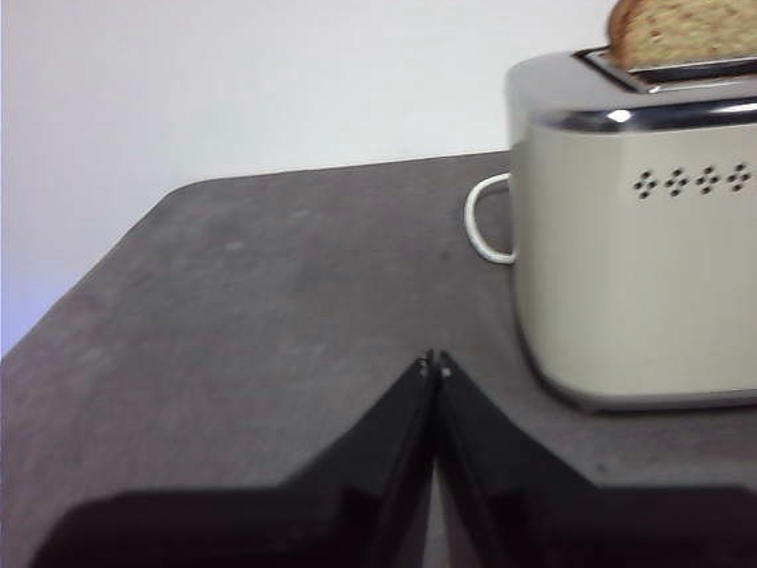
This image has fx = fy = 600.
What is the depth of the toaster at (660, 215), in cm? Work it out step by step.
True size ≈ 17.8 cm
Opposite edges: (653, 69), (671, 406)
Apparent size = √((671 - 653)² + (406 - 69)²) = 337 px
Depth = focal length × true size / apparent size = 600 × 17.8 / 337 = 31.7 cm
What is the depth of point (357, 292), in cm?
50.0
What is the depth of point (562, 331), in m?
0.324
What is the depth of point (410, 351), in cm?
42.1
